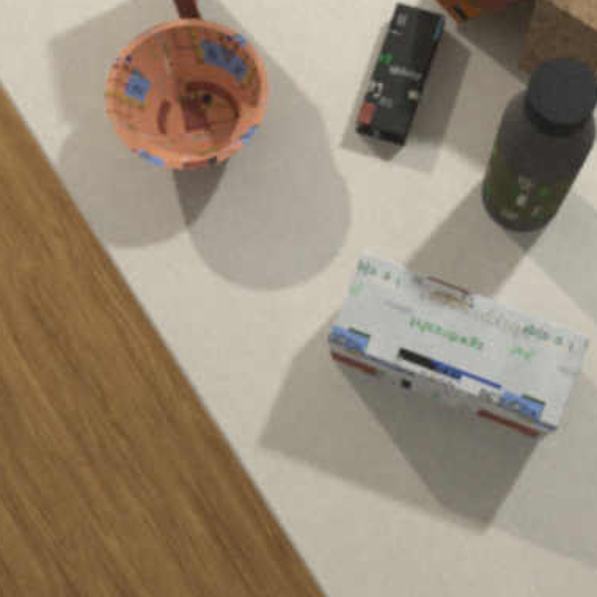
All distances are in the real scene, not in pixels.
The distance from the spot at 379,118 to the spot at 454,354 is 14.5 centimetres.
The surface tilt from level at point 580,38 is 90°.
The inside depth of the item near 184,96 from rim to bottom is 3.4 centimetres.
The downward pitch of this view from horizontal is 74°.
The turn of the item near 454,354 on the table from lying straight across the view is 23°.
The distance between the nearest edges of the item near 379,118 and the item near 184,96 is 5.0 centimetres.
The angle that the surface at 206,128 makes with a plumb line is 90°.
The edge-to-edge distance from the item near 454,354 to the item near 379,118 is 7.9 centimetres.
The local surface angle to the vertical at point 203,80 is 33°.
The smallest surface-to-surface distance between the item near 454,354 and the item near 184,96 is 8.5 centimetres.
